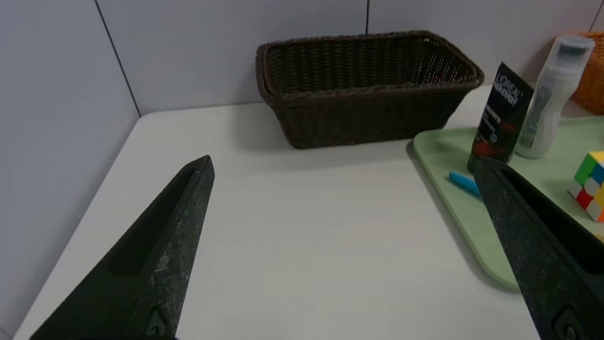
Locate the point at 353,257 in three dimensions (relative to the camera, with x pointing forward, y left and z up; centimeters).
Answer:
(35.5, -5.3, -8.9)

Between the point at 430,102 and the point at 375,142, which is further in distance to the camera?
the point at 375,142

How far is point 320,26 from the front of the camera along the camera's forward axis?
1.836ft

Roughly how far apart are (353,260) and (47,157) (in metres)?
0.35

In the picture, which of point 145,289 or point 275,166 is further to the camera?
point 275,166

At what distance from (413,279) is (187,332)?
210 mm

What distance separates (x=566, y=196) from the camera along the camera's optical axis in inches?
15.67

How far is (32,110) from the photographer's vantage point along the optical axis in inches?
14.81

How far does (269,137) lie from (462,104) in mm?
331

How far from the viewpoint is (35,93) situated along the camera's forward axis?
1.252ft

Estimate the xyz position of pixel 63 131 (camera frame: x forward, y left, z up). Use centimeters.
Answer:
(42.2, 28.2, 4.5)

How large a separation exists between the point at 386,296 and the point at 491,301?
9.3 centimetres

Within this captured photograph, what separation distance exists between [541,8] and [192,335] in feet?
2.27

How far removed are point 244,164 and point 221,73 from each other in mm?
195

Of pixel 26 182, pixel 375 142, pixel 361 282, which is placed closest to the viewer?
pixel 361 282

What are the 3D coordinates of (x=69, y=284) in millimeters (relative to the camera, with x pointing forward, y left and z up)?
(353, 232, -114)

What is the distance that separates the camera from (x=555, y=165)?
44.1 centimetres

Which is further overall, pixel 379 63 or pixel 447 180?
pixel 379 63

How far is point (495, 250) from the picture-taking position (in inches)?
13.55

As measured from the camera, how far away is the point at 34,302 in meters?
0.35

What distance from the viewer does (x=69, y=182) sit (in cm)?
42.9

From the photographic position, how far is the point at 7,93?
34.5 centimetres

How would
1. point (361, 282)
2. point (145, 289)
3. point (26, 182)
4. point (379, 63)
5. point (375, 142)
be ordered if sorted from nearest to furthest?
point (145, 289) → point (361, 282) → point (26, 182) → point (375, 142) → point (379, 63)
